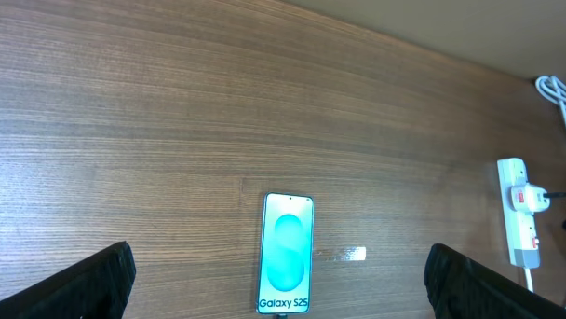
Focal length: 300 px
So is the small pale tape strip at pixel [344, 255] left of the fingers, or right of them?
From what I can see, right.
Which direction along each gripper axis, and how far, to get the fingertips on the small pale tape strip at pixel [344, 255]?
Shift 8.5 cm to the right, 24.4 cm down and 24.6 cm forward.
